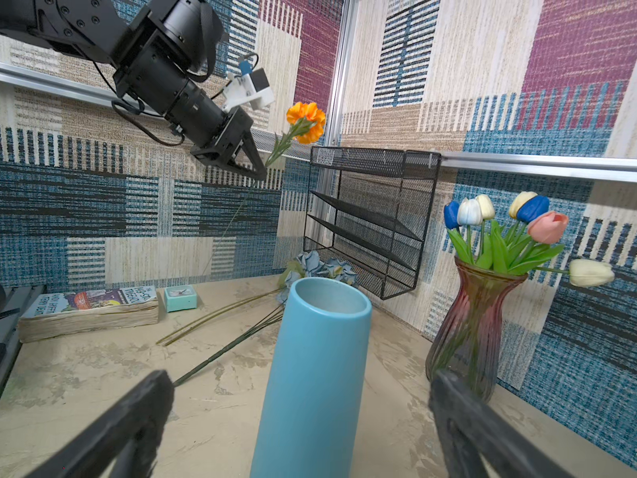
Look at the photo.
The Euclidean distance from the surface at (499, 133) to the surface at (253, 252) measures 68.6 centimeters.
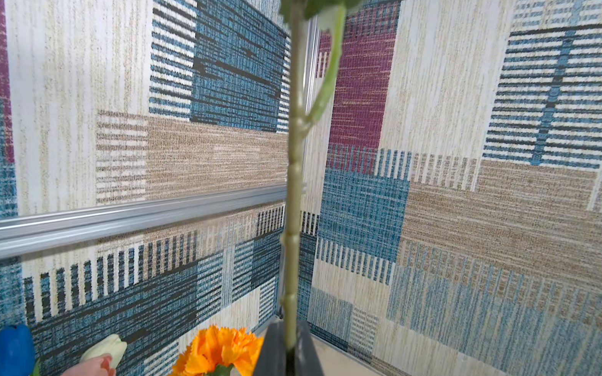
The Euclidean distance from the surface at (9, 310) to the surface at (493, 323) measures 80.0 centimeters.
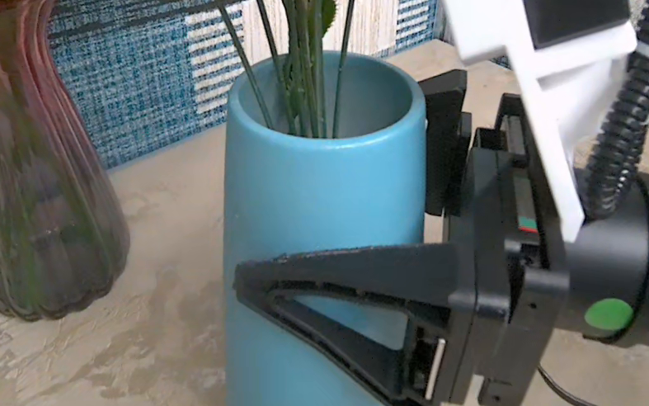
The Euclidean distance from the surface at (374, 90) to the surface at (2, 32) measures 20.8 centimeters.
